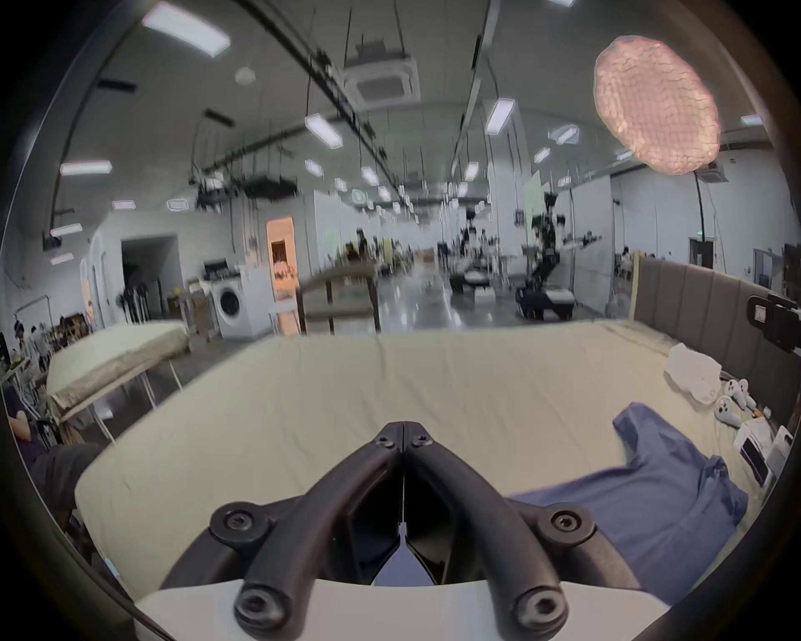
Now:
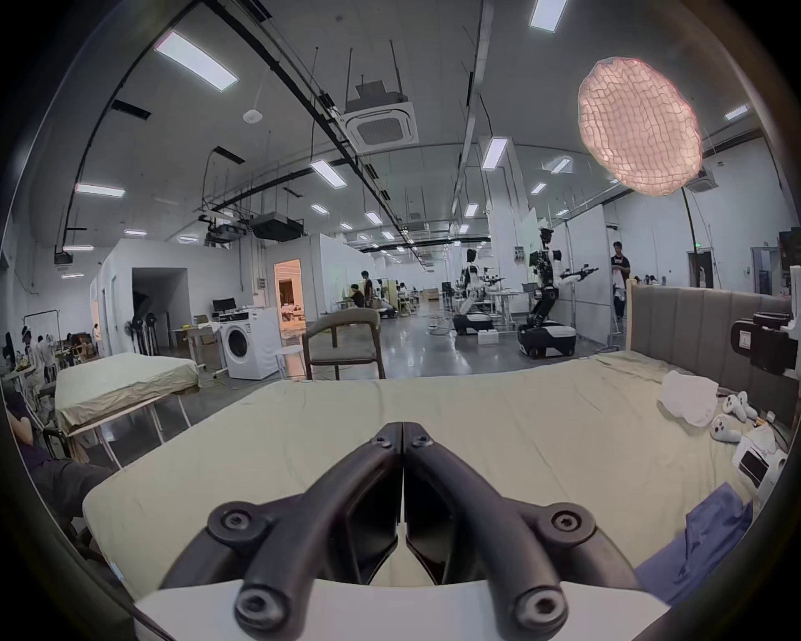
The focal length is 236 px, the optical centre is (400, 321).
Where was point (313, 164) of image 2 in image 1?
[308, 122]
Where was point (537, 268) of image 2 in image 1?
[539, 232]
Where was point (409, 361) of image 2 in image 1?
[402, 318]
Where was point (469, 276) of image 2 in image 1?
[467, 236]
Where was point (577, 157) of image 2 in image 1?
[584, 128]
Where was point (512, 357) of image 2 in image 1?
[508, 317]
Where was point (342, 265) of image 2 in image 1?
[336, 223]
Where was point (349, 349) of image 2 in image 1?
[344, 304]
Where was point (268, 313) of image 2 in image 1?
[260, 273]
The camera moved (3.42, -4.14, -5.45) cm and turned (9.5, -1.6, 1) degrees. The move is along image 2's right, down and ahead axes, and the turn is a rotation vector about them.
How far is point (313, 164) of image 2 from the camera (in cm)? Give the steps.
In image 1: (308, 122)
Lens distortion: too large to triangulate
Depth by eye ≈ 352.3 cm
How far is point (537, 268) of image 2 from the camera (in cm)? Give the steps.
In image 1: (539, 232)
Lens distortion: too large to triangulate
Depth by eye ≈ 254.9 cm
